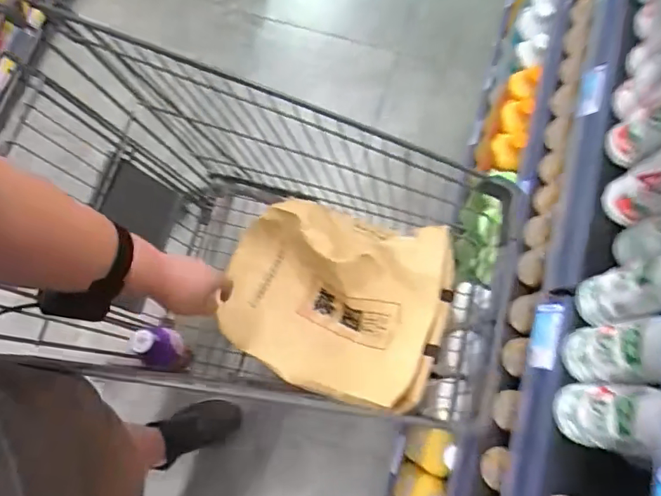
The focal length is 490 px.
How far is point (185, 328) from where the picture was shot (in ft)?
3.022

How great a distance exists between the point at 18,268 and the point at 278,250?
0.495 m

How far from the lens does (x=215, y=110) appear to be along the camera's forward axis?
0.764 metres

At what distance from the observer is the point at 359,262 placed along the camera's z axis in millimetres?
825

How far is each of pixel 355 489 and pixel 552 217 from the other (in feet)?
2.604

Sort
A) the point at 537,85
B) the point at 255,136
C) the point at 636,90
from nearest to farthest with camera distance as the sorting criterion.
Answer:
1. the point at 636,90
2. the point at 255,136
3. the point at 537,85

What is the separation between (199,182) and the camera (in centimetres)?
101.4

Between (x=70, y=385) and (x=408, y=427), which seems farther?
(x=408, y=427)

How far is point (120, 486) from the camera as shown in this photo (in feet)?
1.946

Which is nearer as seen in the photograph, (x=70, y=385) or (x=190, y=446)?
(x=70, y=385)

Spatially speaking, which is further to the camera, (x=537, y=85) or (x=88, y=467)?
(x=537, y=85)

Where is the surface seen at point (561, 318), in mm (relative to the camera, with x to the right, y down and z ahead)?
(288, 87, 613)

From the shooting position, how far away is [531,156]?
37.48 inches

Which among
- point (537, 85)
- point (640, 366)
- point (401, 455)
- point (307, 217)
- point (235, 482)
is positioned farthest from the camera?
point (235, 482)

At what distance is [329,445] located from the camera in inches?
47.62

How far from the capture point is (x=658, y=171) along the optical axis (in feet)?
1.751

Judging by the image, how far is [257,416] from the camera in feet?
4.120

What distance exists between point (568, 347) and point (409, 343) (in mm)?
263

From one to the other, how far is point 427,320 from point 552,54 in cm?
60.4

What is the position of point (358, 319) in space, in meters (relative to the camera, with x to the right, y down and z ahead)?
(0.048, 0.123, 0.847)

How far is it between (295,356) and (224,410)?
1.810ft

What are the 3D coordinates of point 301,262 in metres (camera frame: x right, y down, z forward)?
(-0.052, 0.026, 0.882)

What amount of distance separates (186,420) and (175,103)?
83.3cm
